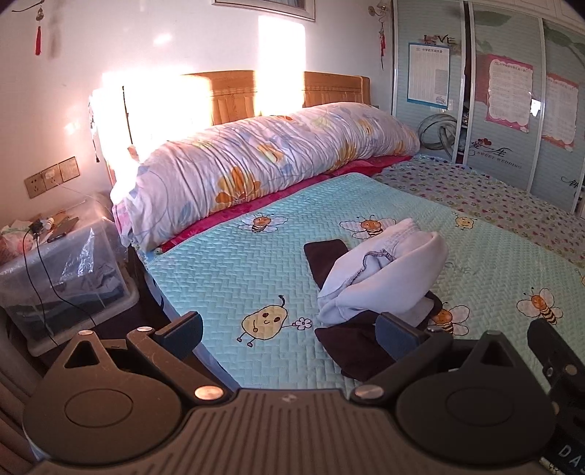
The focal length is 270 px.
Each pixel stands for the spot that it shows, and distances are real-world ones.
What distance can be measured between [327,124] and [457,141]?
5.234ft

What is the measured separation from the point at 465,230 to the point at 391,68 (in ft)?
6.296

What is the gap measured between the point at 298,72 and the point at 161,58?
71.3 cm

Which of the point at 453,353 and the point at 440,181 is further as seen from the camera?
the point at 440,181

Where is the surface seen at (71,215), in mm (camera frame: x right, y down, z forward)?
(-747, -111, 708)

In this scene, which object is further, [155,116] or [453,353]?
[155,116]

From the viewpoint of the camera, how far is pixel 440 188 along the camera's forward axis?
3.516 ft

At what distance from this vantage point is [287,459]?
0.040 metres

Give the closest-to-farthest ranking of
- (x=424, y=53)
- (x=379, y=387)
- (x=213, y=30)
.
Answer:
(x=379, y=387) < (x=213, y=30) < (x=424, y=53)

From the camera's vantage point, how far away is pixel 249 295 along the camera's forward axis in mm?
542

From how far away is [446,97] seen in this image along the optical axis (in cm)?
174.3

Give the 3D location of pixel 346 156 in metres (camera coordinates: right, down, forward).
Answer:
(0.235, -0.373, 1.055)

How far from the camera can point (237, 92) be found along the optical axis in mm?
1050

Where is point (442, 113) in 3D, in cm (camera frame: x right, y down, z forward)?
(131.9, -115.1, 184.5)

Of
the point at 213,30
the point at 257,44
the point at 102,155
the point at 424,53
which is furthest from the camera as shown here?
the point at 424,53

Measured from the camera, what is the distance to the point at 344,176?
1075 millimetres

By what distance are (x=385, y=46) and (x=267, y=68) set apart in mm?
1329

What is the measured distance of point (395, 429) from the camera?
45 mm

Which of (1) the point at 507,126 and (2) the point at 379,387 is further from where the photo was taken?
(1) the point at 507,126

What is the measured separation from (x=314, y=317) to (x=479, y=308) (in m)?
0.370

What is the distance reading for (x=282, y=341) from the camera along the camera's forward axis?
44.6 cm

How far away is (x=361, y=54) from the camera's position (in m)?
1.597

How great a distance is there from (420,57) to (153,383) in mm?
2639
